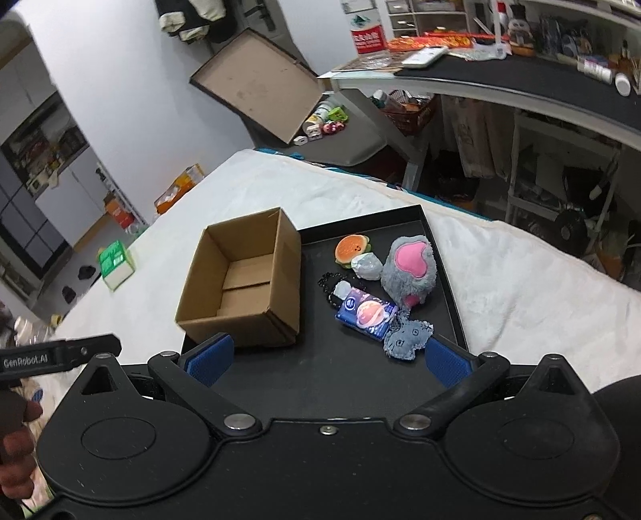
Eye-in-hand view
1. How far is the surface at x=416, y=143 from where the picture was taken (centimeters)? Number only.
81.2
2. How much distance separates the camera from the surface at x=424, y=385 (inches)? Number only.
12.8
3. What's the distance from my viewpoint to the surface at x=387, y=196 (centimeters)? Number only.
55.8
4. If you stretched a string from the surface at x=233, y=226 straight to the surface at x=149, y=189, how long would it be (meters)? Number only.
1.423
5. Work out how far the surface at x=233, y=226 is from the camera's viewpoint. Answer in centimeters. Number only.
49.6
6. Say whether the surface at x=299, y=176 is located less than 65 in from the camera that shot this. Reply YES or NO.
YES
